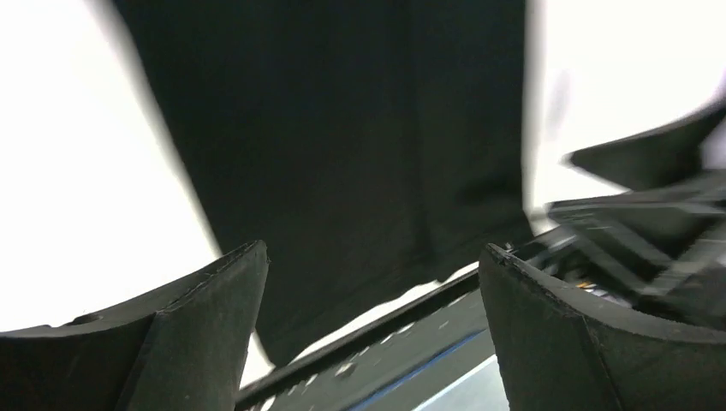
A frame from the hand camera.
claw tip to the black fabric at <341, 103> distance - 10.1 cm
